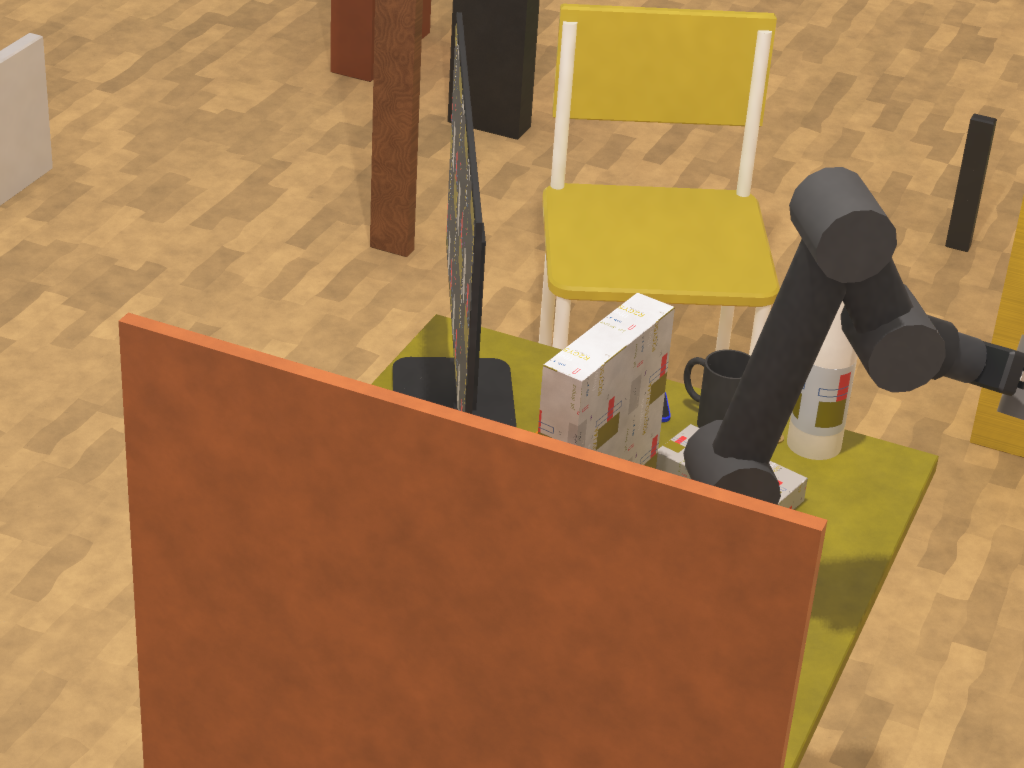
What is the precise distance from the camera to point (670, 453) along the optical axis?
279.4 cm

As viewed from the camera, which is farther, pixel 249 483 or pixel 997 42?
pixel 997 42

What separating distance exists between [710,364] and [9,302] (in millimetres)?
2198

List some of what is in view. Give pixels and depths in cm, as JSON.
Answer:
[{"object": "monitor", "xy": [463, 284], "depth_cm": 264.9}]

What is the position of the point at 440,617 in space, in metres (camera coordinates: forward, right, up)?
(2.283, -0.079, -0.257)

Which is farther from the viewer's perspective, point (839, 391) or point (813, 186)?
point (839, 391)

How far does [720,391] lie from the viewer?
9.363 ft

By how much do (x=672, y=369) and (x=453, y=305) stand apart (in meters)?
1.694

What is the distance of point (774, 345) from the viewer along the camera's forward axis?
2376 mm

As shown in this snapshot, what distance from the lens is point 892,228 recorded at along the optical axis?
2281mm

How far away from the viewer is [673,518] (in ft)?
6.830

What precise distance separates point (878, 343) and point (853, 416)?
2.078 metres

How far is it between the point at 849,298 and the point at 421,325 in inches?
91.77

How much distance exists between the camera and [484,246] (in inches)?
108.58

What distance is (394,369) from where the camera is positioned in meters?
2.979

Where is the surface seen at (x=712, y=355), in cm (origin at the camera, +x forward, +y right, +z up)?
(289.0, 27.9, 4.0)

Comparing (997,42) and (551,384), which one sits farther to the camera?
(997,42)

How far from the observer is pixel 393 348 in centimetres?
452.6
